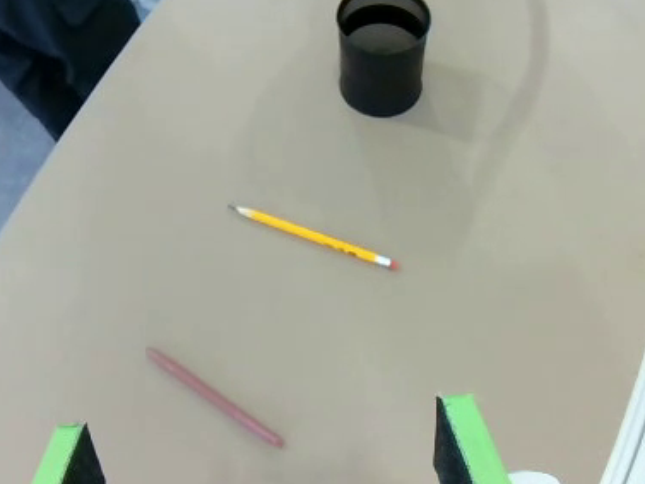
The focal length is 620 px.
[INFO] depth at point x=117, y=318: 53.1 centimeters
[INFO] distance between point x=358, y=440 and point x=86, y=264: 29.5 centimeters
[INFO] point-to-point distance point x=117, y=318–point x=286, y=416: 17.5 centimeters
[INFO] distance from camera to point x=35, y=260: 55.6 centimeters
